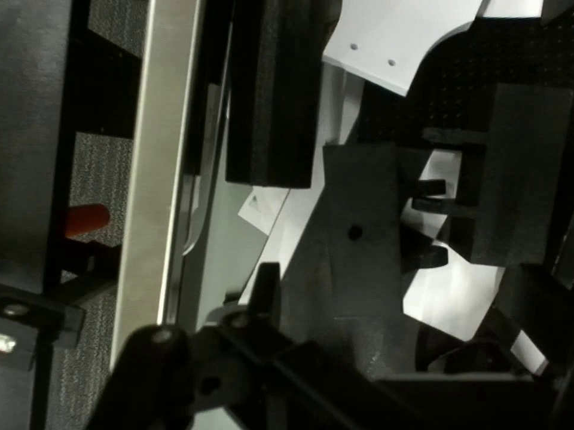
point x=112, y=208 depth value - 97.2 centimeters
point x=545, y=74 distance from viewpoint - 20.5 centimeters
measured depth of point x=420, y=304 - 22.3 centimeters
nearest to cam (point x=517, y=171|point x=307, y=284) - Point x=517, y=171
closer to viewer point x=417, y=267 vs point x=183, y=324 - Point x=417, y=267
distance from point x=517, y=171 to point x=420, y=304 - 8.6 centimeters
